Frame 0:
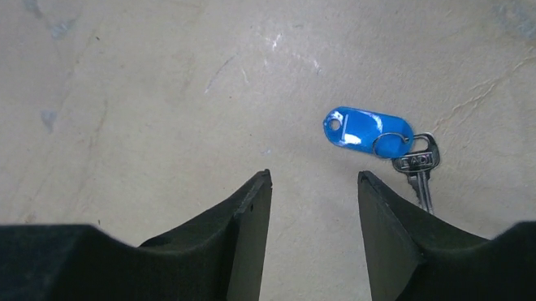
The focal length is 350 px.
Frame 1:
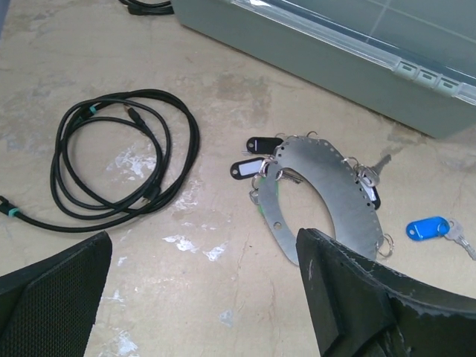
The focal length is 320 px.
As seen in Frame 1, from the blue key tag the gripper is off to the left.
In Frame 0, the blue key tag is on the right.
